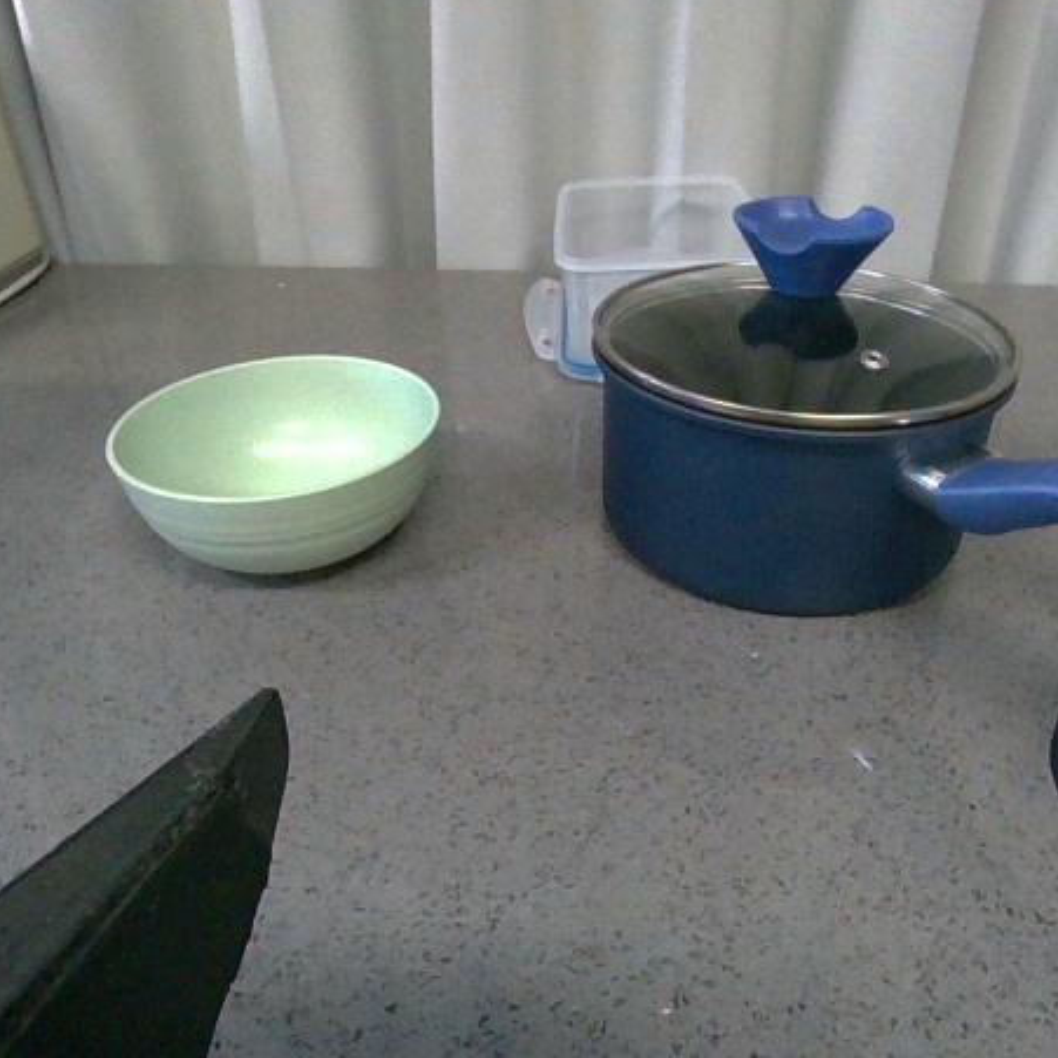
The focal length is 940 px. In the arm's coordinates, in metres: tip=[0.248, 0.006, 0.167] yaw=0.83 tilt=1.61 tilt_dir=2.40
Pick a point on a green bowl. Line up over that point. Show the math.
Green bowl: pixel (277, 465)
Where the gripper would land: below the image
Offset right in the image ≈ -0.150 m
Offset up in the image ≈ 0.318 m
Image right, in the arm's axes = (cos(yaw), sin(yaw)) = (cos(0.83), sin(0.83)) = (0.675, 0.738)
Image up, in the arm's axes = (-sin(yaw), cos(yaw)) = (-0.738, 0.675)
Move = offset right × image right + offset up × image up = -0.150 × (0.675, 0.738) + 0.318 × (-0.738, 0.675) = (-0.336, 0.104) m
Target = tip + move = (0.248, 0.006) + (-0.336, 0.104) = (-0.088, 0.110) m
Distance to move = √((-0.336)² + 0.104²) = 0.352 m
Already lined up (within 0.02 m)? 0.352 ≥ 0.02, so no
